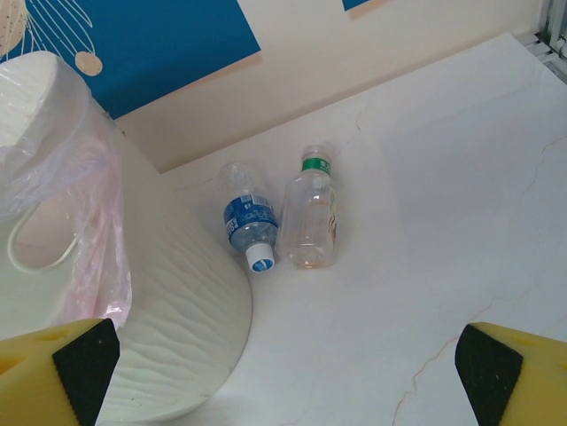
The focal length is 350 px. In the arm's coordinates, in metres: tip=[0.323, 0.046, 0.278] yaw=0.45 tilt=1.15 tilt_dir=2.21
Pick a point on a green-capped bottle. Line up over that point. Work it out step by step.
Green-capped bottle: at (309, 222)
Spot straight below the gripper: below the picture
Error right in the picture ≈ -0.060 m
Error up in the picture ≈ 0.200 m
Picture right, in the arm's axes = (cos(yaw), sin(yaw)) = (cos(0.45), sin(0.45)) = (0.900, 0.435)
Picture up, in the arm's axes = (-sin(yaw), cos(yaw)) = (-0.435, 0.900)
Move = error right · picture right + error up · picture up = -0.060 · (0.900, 0.435) + 0.200 · (-0.435, 0.900) = (-0.141, 0.154) m
Goal = tip + move = (0.323, 0.046) + (-0.141, 0.154) = (0.182, 0.200) m
Distance to move = √((-0.141)² + 0.154²) = 0.209 m
Lined up to begin with (within 0.02 m)? 0.209 ≥ 0.02, so no
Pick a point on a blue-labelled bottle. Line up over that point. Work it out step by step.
Blue-labelled bottle: at (245, 218)
Spot straight below the gripper: below the picture
Error right in the picture ≈ -0.134 m
Error up in the picture ≈ 0.213 m
Picture right, in the arm's axes = (cos(yaw), sin(yaw)) = (cos(0.45), sin(0.45)) = (0.900, 0.435)
Picture up, in the arm's axes = (-sin(yaw), cos(yaw)) = (-0.435, 0.900)
Move = error right · picture right + error up · picture up = -0.134 · (0.900, 0.435) + 0.213 · (-0.435, 0.900) = (-0.213, 0.133) m
Goal = tip + move = (0.323, 0.046) + (-0.213, 0.133) = (0.110, 0.179) m
Distance to move = √((-0.213)² + 0.133²) = 0.251 m
Lined up to begin with (within 0.02 m)? 0.251 ≥ 0.02, so no
